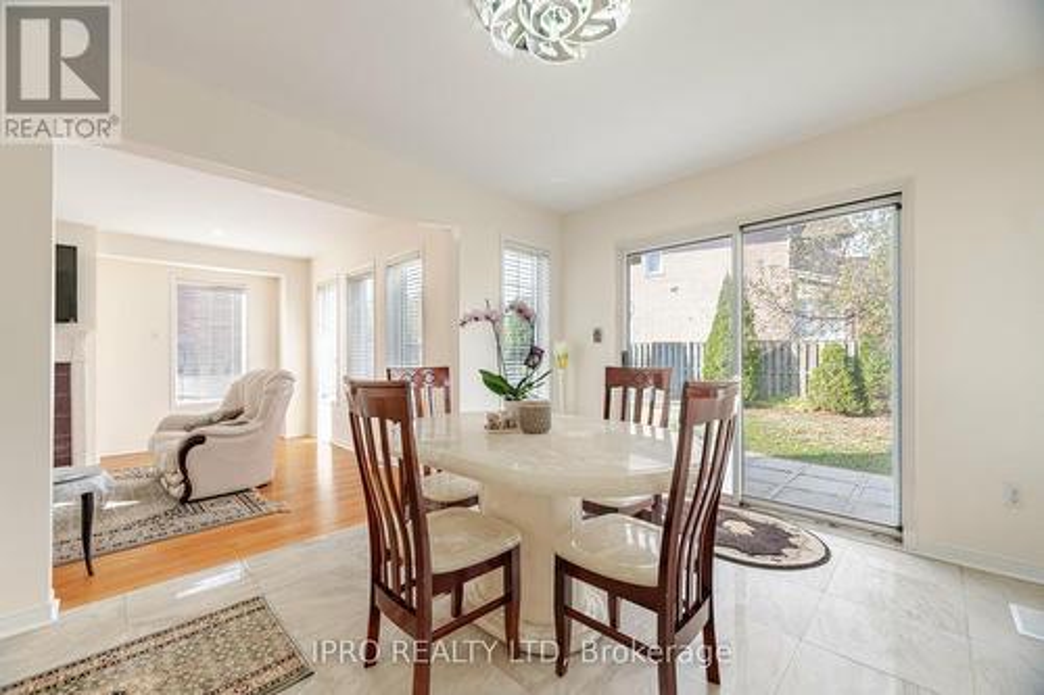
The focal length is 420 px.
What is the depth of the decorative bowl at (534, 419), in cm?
188.2
